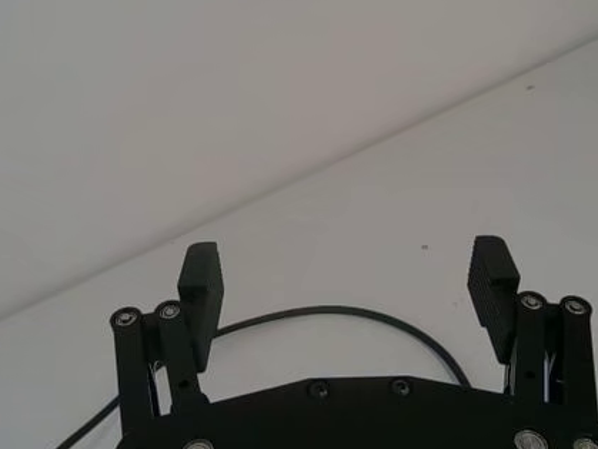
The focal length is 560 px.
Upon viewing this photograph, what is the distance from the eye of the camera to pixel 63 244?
464 mm

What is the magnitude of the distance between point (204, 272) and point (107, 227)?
1.137 feet

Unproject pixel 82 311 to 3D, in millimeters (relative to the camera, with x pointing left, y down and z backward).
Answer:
(174, 70, -459)

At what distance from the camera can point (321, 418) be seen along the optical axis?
4.18 inches

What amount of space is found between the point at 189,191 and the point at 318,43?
17.9 centimetres

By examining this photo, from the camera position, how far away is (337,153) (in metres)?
0.57

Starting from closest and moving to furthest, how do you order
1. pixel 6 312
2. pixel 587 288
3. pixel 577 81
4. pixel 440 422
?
1. pixel 440 422
2. pixel 587 288
3. pixel 6 312
4. pixel 577 81

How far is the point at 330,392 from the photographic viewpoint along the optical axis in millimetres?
111

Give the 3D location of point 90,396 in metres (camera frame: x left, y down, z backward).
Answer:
(0.139, 0.116, -0.383)

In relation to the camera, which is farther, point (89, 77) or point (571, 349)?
point (89, 77)

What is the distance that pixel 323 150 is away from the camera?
563mm

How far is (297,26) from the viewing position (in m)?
0.50

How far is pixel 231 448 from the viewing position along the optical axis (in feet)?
0.34

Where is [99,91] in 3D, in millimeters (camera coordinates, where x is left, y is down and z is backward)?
(151, -101, -433)

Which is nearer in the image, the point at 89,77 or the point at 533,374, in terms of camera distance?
the point at 533,374

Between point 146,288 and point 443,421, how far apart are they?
0.40m

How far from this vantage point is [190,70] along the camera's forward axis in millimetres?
463

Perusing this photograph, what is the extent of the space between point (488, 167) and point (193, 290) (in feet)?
1.36

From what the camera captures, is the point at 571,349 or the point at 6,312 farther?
the point at 6,312

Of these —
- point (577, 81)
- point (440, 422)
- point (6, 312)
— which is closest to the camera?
point (440, 422)

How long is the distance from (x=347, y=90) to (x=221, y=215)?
0.568ft

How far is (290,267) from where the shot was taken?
1.421 feet

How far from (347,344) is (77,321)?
225 millimetres
